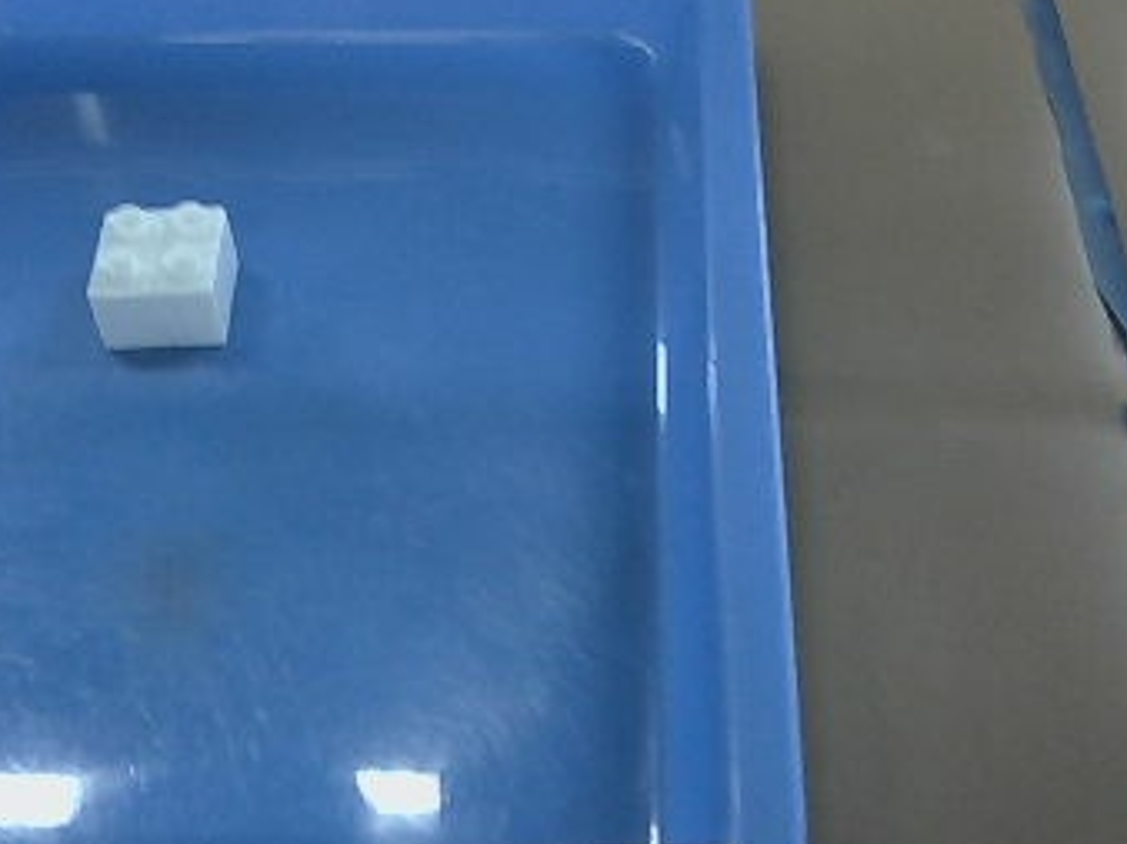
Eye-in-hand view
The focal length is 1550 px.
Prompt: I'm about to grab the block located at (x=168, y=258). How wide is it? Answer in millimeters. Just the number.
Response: 36

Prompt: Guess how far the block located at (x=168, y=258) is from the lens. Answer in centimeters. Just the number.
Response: 40

